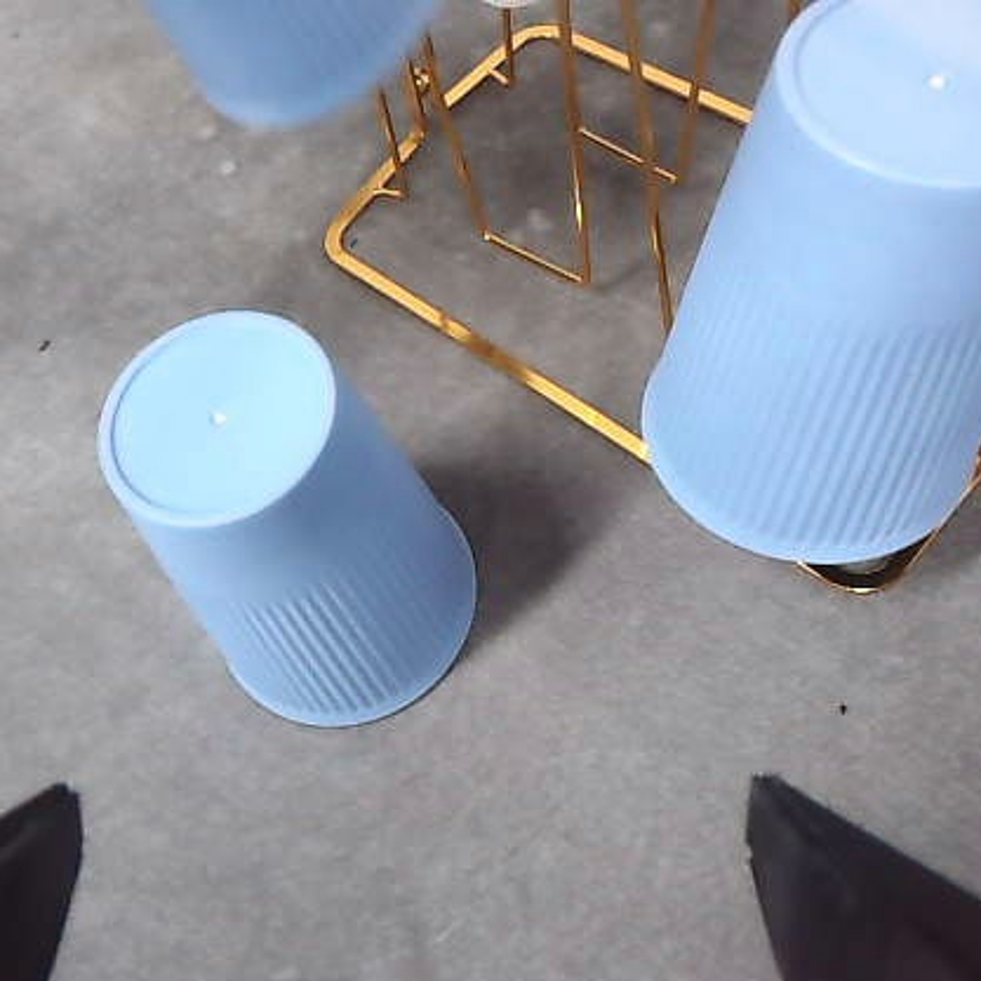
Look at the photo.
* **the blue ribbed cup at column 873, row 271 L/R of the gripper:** right
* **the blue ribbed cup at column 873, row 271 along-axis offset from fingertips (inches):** 3.6
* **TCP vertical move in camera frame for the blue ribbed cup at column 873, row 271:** up
